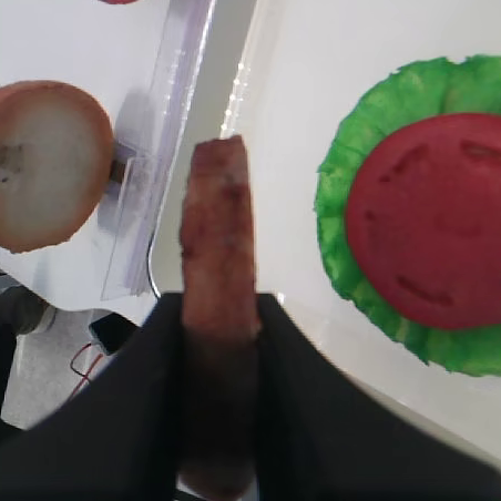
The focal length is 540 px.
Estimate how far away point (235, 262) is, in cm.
9.9
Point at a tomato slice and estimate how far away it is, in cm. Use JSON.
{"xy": [457, 207], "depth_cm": 20.3}
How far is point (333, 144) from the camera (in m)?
0.236
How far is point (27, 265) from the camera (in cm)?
40.4
